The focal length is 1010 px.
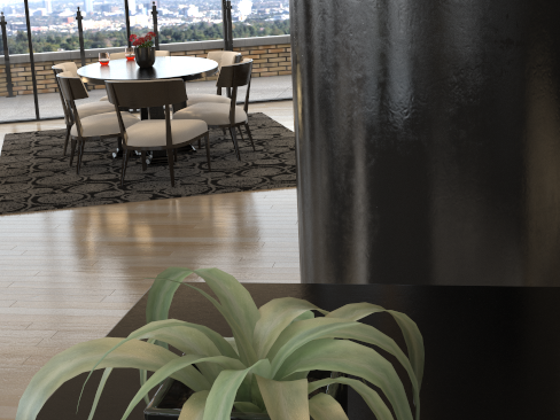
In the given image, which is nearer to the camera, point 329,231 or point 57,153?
point 329,231

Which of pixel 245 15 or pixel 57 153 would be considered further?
pixel 245 15

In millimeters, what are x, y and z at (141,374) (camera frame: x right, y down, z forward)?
(-132, 157, 957)

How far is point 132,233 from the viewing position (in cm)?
619

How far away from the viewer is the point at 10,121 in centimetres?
1121

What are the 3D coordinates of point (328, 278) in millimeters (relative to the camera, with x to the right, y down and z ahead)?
(123, 175, 2610)

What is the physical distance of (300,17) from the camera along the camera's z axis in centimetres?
251

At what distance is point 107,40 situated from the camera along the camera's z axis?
37.0 ft

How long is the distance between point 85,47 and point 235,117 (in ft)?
12.0

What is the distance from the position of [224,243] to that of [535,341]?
4591mm

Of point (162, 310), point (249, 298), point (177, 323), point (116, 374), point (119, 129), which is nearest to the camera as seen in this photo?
point (177, 323)

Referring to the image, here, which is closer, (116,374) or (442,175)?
(116,374)

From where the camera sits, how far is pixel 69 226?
6436 mm

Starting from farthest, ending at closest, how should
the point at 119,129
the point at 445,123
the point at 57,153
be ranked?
the point at 57,153, the point at 119,129, the point at 445,123

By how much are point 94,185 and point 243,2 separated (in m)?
4.58

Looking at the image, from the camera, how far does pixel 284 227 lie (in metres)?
6.17

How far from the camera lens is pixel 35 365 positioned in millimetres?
4144

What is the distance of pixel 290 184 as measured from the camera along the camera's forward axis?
730 centimetres

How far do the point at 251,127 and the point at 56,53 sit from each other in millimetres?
2739

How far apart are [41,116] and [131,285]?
660 cm

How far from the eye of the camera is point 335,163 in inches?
99.3

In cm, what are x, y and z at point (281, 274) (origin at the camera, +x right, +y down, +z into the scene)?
(1, 33, 524)

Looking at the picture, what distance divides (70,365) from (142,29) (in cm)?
1081
